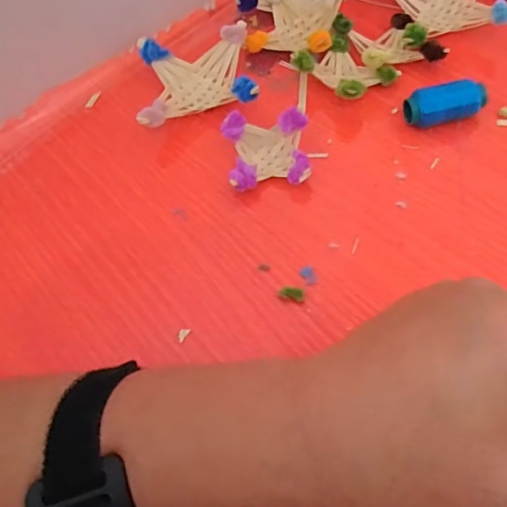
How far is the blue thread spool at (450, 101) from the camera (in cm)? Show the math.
Edges: (403, 112), (487, 93)
Actual span ≈ 6.0 cm
Span in pixels = √((487 − 403)² + (112 − 93)²) = 86 px
Focal length ≈ 500 px
Depth = focal length × actual span ÷ span in pixels = 500 × 6.0 ÷ 86 = 34.9 cm
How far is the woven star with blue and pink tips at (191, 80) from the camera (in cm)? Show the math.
Edges: (137, 45), (243, 45)
Actual span ≈ 7.9 cm
Span in pixels = 243 − 137 = 106 px
Depth = focal length × actual span ÷ span in pixels = 500 × 7.9 ÷ 106 = 37.3 cm
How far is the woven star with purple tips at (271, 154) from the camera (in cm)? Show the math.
Edges: (220, 126), (306, 126)
Actual span ≈ 5.8 cm
Span in pixels = 306 − 220 = 86 px
Depth = focal length × actual span ÷ span in pixels = 500 × 5.8 ÷ 86 = 33.7 cm
